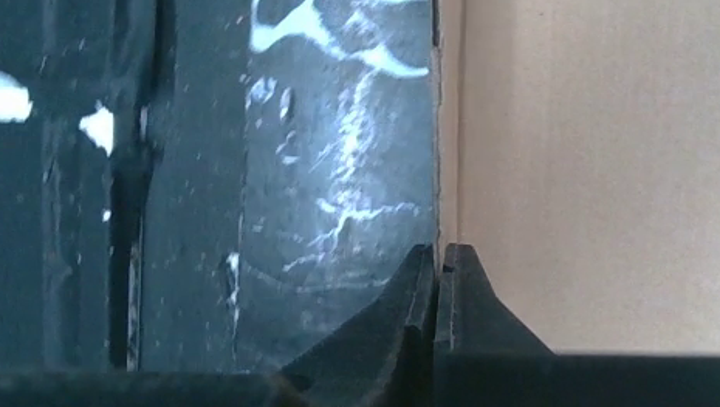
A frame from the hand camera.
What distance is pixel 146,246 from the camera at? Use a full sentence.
The camera is separated from pixel 146,246 by 21.1 cm.
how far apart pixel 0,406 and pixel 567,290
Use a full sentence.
Measured point to point, pixel 0,406 and pixel 567,290 are 16.1 cm apart.
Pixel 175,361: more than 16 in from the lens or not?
no
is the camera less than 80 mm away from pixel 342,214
no
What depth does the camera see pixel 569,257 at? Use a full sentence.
The camera is separated from pixel 569,257 by 17.6 cm.
